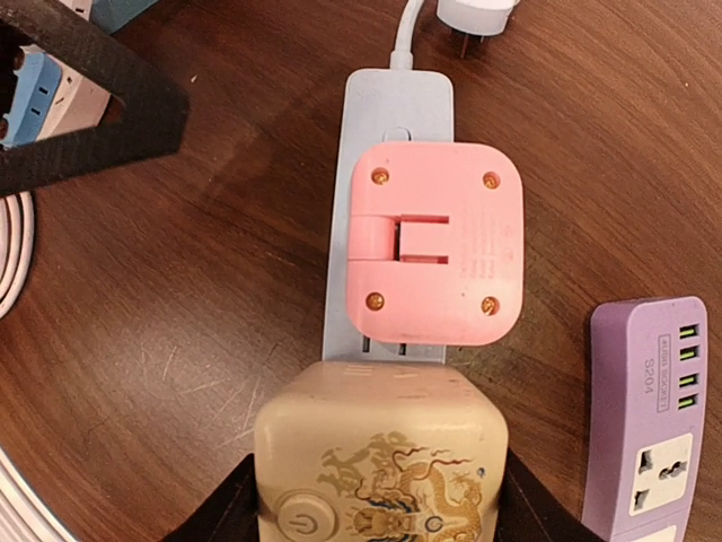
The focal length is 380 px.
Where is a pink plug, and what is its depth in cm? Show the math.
Position in the image: (434, 277)
Opposite edges: (433, 344), (439, 144)
Size in the image = √((439 − 433)² + (344 − 144)²) = 200 px
Real size ≈ 6.3 cm
Distance from the camera = focal length × real size ÷ size in the image = 380 × 6.3 ÷ 200 = 12.0 cm
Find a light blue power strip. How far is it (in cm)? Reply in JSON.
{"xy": [111, 16], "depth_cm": 17.6}
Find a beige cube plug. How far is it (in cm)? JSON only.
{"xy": [379, 452], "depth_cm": 7.1}
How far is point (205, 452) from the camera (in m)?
0.159
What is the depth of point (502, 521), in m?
0.070
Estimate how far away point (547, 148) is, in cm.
16.3
